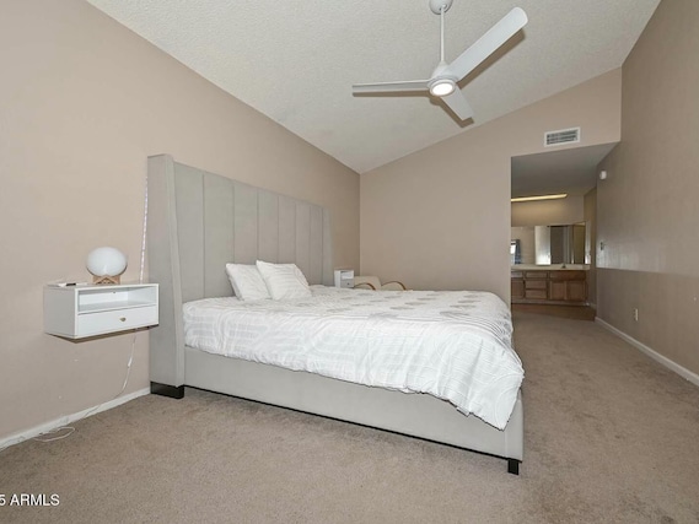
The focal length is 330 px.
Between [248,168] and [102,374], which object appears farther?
[248,168]

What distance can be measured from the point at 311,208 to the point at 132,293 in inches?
90.0

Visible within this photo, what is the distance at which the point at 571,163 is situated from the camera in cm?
498

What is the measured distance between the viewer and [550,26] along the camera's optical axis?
10.2ft

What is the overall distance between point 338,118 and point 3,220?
10.2 ft

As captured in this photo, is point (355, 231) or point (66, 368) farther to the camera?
point (355, 231)

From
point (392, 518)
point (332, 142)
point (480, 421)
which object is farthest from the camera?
point (332, 142)

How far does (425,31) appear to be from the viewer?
112 inches

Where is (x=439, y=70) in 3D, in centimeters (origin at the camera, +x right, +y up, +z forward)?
(63, 133, 224)

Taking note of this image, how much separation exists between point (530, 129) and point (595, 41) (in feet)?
3.96

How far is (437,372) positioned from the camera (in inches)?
61.6

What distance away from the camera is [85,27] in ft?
6.98

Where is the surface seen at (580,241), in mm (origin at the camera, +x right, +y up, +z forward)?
(5205, 466, 7133)

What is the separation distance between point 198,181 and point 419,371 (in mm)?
2222

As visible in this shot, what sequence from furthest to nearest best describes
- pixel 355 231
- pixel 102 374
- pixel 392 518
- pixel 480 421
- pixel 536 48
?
pixel 355 231 → pixel 536 48 → pixel 102 374 → pixel 480 421 → pixel 392 518

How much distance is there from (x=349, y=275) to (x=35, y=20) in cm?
361

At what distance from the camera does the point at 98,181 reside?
7.26 ft

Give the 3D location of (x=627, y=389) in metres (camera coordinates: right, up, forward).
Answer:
(2.11, -0.97, 2.39)

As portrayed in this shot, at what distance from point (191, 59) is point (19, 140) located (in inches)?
54.6

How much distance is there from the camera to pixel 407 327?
170 cm

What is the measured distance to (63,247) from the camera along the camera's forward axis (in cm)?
203

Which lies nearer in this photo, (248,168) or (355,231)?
(248,168)

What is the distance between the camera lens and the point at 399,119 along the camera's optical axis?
13.9 feet
